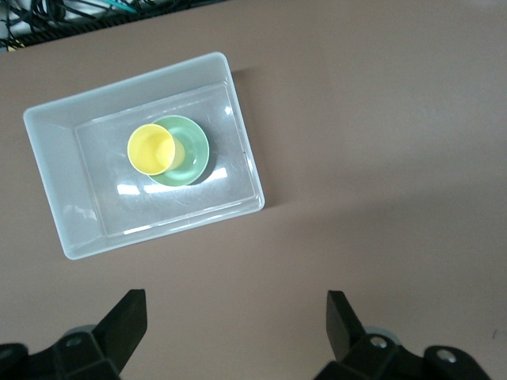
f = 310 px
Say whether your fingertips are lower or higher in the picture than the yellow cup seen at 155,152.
lower

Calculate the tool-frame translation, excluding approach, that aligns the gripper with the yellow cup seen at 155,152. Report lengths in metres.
0.169 metres left and 0.101 metres up

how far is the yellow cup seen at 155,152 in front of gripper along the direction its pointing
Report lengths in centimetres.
39.1 centimetres

